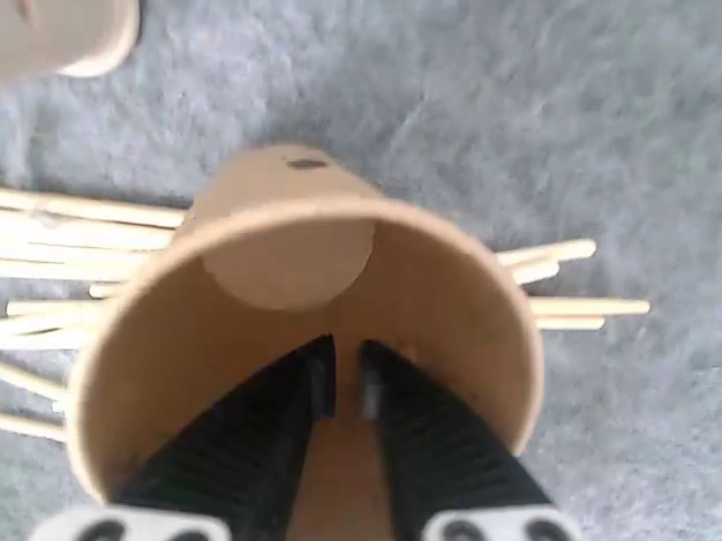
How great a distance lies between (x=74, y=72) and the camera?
149 mm

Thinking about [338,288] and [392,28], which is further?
[338,288]

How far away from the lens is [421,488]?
8.5 centimetres

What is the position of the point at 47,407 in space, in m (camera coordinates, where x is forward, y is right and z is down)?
(0.222, -0.133, 0.058)

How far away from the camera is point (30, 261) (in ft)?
0.605

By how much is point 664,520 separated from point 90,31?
0.293 meters

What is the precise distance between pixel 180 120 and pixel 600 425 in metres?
0.194

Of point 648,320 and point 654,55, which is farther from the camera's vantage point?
point 648,320

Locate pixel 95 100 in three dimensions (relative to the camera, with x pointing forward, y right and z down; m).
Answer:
(0.156, -0.079, -0.051)

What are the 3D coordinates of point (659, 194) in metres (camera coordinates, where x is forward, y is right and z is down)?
(0.164, 0.093, -0.024)

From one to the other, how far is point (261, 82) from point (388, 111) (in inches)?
1.49

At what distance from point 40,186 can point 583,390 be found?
20.8 cm

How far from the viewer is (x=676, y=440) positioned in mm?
217

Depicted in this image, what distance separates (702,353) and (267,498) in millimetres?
178

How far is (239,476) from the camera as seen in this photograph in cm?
8.7

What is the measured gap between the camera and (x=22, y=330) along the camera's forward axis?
7.85 inches

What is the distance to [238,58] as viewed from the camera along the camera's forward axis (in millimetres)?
149

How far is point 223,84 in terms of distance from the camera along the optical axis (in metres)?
0.152

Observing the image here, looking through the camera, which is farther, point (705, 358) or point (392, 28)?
point (705, 358)

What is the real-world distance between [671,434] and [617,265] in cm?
8.8

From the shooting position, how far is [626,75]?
0.483 feet
